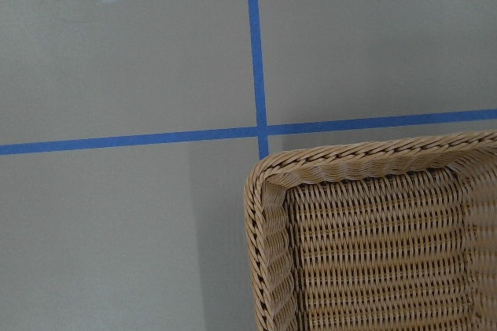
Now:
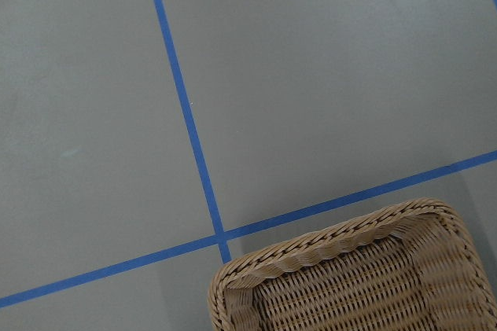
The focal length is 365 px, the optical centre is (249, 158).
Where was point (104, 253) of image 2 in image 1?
[134, 120]
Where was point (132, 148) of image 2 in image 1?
[182, 9]
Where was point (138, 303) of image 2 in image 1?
[163, 179]
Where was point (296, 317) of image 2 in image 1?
[326, 227]
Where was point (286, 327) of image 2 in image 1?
[313, 235]
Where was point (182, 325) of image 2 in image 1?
[205, 211]
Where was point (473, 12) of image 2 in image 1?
out of view
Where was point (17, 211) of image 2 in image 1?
[45, 54]
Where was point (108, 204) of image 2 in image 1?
[146, 68]
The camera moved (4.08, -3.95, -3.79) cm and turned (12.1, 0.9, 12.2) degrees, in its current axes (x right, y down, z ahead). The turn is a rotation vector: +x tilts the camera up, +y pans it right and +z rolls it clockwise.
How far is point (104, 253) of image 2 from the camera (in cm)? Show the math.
In image 1: (134, 120)
Lens distortion: small
With the camera's turn undone = (134, 120) rotated by (-12.1, -0.9, -12.2) degrees = (130, 223)
Shift in y = 223 − 253 = -30 px
Pixels from centre = 223 − 158 = 65 px
Depth = (focal length × move down − pixels from centre × move ahead) / shift = (365 × (-3.95) − 65 × (-3.79)) / (-30) = (-1441.75 − (-246.35)) / (-30) = -1195.4 / (-30) = 39.8 cm
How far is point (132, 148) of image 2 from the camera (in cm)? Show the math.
In image 1: (182, 9)
Lens distortion: small
With the camera's turn undone = (182, 9) rotated by (-12.1, -0.9, -12.2) degrees = (159, 109)
Shift in y = 109 − 148 = -39 px
Pixels from centre = 109 − 158 = -49 px
Depth = (focal length × move down − pixels from centre × move ahead) / shift = (365 × (-3.95) − (-49) × (-3.79)) / (-39) = (-1441.75 − 185.71) / (-39) = -1627.46 / (-39) = 41.7 cm
